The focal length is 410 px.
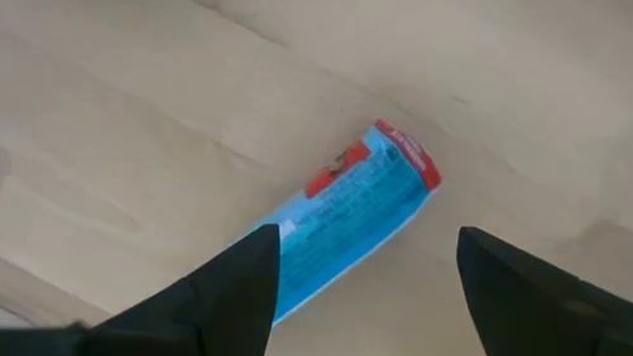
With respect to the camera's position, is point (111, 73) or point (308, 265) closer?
point (308, 265)

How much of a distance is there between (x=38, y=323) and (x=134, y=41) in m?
0.14

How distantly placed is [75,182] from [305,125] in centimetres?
10.7

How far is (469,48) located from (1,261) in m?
0.23

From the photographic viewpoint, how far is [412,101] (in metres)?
0.16

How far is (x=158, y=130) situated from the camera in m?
0.18

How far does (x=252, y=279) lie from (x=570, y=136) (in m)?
0.14

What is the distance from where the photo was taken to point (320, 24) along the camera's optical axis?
165 millimetres

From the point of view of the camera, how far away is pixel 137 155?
180mm

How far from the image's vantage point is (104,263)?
0.19m

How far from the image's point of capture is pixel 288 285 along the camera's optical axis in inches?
5.91

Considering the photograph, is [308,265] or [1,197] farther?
[1,197]

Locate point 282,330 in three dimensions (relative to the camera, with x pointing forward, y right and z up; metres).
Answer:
(0.183, -0.015, -0.068)

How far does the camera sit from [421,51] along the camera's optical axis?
0.16 meters

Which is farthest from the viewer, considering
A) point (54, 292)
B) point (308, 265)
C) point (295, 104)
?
point (54, 292)

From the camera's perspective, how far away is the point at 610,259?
162 mm

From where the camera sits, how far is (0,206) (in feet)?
0.62

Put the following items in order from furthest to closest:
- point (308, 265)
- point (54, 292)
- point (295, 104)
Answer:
1. point (54, 292)
2. point (295, 104)
3. point (308, 265)

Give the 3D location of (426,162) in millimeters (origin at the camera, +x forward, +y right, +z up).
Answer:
(153, 42, 6)

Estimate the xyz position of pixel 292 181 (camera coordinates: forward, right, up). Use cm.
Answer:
(17.4, -1.0, -0.1)

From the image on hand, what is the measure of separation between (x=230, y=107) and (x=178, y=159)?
0.03 meters

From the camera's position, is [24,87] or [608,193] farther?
[24,87]

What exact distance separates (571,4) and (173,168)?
0.17 m
